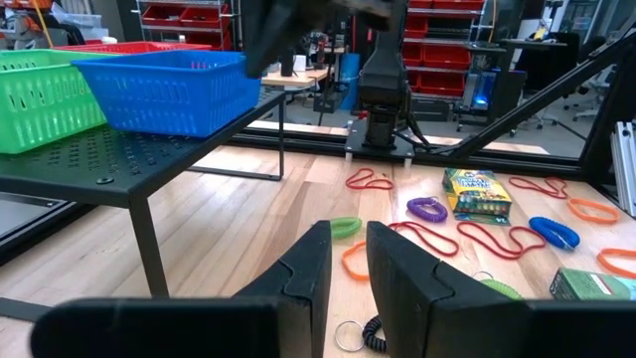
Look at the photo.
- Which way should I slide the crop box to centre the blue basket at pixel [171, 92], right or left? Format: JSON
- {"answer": "left"}
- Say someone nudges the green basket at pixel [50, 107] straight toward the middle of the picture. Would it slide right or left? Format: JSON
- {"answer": "right"}
